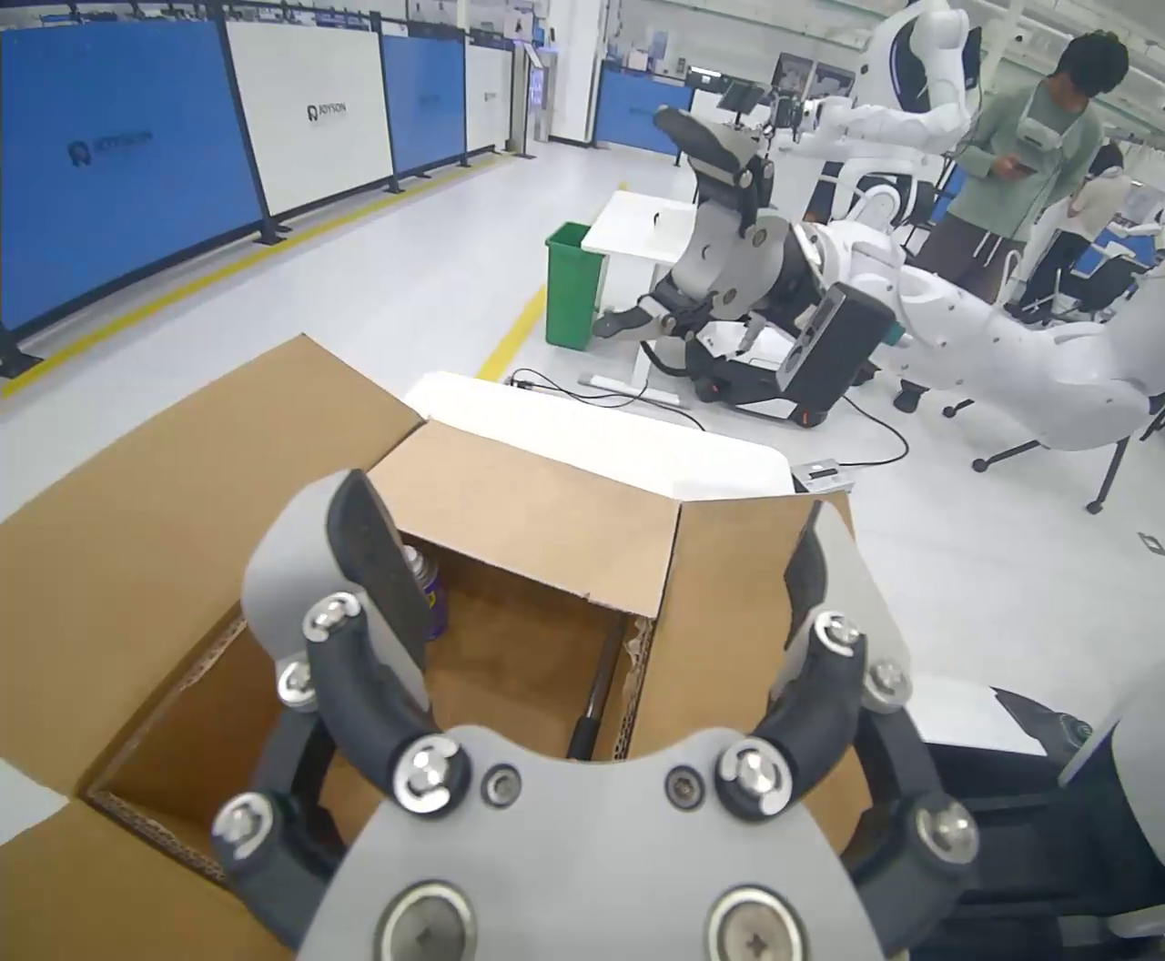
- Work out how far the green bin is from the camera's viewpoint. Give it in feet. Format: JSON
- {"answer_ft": 6}
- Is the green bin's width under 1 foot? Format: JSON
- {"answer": true}
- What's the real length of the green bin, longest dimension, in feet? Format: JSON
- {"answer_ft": 2}
